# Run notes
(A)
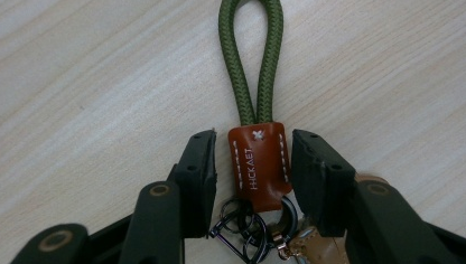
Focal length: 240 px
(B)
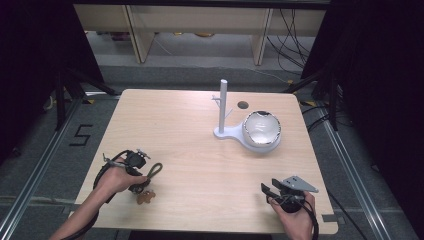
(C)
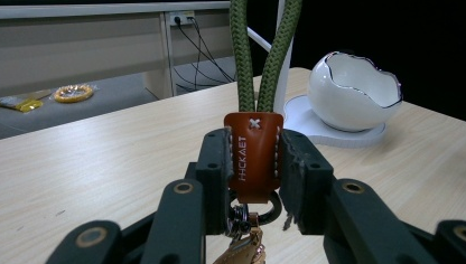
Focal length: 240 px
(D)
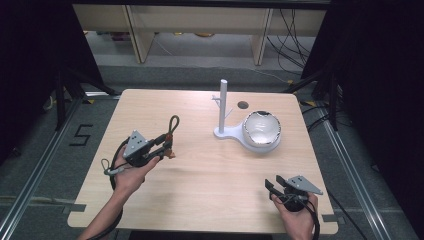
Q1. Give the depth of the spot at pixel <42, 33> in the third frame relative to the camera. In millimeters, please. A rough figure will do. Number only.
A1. 1184

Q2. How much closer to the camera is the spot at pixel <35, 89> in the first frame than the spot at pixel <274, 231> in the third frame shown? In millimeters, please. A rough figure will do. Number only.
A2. 119

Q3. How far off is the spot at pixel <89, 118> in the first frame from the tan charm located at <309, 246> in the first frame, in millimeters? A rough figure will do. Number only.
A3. 120

